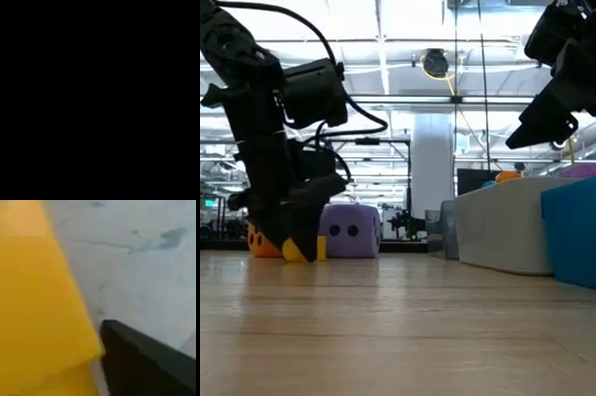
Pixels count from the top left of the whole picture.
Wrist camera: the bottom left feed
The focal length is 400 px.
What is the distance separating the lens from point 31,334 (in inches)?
3.29

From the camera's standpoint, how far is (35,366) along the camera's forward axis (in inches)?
3.32

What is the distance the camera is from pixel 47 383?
0.091 metres

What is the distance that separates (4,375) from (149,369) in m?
0.029

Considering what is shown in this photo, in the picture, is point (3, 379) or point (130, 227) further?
point (130, 227)

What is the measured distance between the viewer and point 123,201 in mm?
124

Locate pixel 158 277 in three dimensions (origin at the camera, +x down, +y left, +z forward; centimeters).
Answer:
(-0.6, -1.7, 12.6)

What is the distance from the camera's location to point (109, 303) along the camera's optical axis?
0.122m

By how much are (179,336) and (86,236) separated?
0.128 ft

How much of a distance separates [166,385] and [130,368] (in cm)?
1.4

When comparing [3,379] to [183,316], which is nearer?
[3,379]

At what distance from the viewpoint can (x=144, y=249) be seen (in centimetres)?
12.5

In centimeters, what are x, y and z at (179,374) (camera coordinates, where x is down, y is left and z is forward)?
(1.4, -1.4, 8.0)

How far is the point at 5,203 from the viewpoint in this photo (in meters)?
0.082

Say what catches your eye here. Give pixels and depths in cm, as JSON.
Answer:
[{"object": "small yellow block", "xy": [4, 312], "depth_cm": 8.2}]

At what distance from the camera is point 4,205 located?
0.082 m
